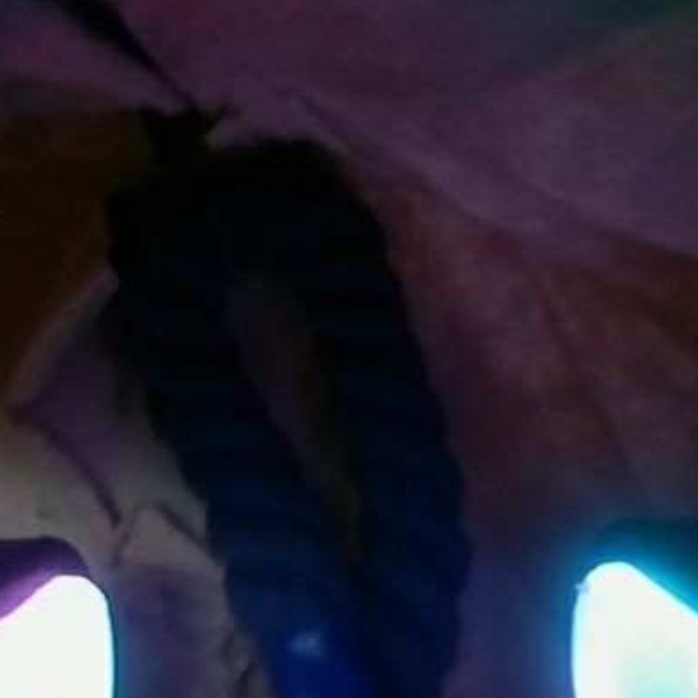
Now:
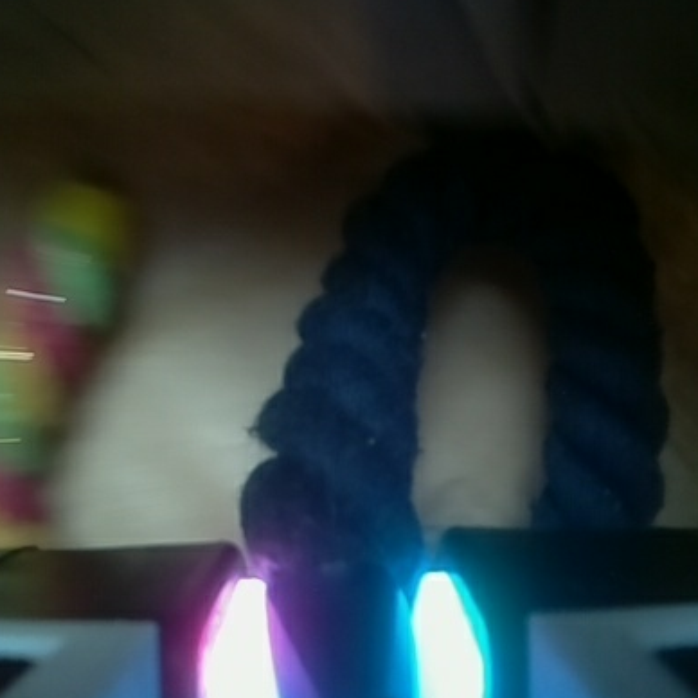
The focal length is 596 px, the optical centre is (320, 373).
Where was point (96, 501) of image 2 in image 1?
out of view
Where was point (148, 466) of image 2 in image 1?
out of view
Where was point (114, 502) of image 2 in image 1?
out of view
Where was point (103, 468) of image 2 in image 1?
out of view
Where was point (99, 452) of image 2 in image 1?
out of view
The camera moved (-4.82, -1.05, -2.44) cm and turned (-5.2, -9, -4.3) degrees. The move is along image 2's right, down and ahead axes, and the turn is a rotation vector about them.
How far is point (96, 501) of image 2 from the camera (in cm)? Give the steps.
Match in image 1: out of view, so can't triangulate
Depth ≈ 12.7 cm
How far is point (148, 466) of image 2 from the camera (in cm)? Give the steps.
Match in image 1: out of view, so can't triangulate
Depth ≈ 13.0 cm
